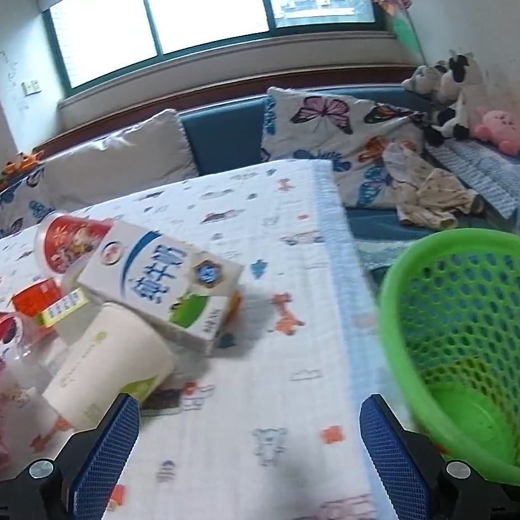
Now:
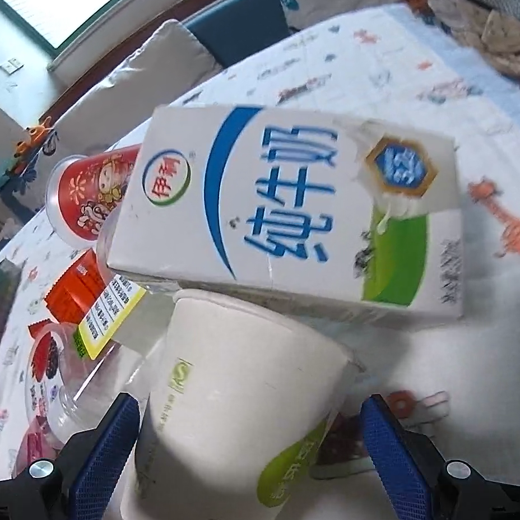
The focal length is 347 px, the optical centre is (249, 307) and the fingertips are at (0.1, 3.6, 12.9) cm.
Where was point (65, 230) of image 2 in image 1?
[41, 259]
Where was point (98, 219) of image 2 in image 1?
[65, 260]
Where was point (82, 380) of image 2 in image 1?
[30, 344]
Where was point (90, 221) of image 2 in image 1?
[60, 259]
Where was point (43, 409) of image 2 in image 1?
out of view
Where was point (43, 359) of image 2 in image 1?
[2, 332]
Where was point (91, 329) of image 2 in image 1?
[50, 313]
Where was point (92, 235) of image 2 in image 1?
[58, 269]
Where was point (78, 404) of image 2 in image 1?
[26, 357]
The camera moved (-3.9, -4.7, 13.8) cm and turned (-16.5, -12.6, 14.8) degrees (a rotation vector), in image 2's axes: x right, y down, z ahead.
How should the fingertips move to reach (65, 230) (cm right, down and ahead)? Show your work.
Same point in image 1: (41, 259)
Lens distortion: too large to triangulate
Depth ~ 26.4 cm
Right of the camera ~ -15.9 cm
Down from the camera ~ -6.7 cm
Offset = (right, down, depth) - fingertips = (-15.9, -6.7, 26.4) - (0.1, 3.6, 12.9) = (-16.0, -10.3, 13.5) cm
Would the fingertips close on that exact spot? no
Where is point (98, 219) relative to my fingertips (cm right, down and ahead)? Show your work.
Same point in image 1: (65, 260)
Lens distortion: too large to triangulate
Depth ~ 25.3 cm
Right of the camera ~ -12.1 cm
Down from the camera ~ -7.1 cm
Offset = (right, down, depth) - fingertips = (-12.1, -7.1, 25.3) - (0.1, 3.6, 12.9) = (-12.2, -10.7, 12.4) cm
Would the fingertips close on that exact spot? no
